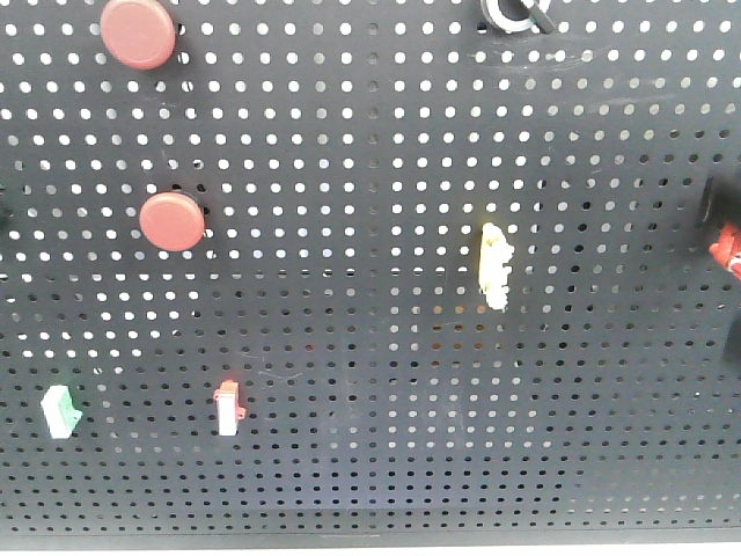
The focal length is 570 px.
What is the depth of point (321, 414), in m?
0.45
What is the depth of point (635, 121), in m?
0.36
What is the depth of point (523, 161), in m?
0.37
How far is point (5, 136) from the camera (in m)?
0.35
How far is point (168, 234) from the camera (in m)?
0.36
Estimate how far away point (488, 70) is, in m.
0.34
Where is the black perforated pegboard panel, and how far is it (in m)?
(600, 400), 0.451 m
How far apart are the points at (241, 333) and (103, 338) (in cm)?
10.2
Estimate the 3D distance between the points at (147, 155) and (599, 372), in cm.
36.1
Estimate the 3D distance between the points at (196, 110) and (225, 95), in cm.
2.0
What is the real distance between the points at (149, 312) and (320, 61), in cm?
21.1
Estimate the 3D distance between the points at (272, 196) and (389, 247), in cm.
8.6
